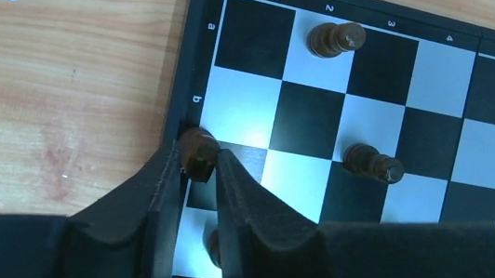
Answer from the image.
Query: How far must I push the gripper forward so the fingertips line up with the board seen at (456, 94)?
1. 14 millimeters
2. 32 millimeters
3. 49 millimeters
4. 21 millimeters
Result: 3.
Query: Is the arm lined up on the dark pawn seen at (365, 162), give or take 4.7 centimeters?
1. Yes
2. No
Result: 2.
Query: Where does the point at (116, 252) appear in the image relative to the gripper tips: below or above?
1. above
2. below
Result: 2.
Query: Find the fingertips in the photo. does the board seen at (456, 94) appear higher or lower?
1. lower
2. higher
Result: 2.
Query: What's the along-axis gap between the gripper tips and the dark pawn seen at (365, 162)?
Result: 12 millimeters
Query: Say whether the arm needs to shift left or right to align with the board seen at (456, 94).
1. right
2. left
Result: 1.
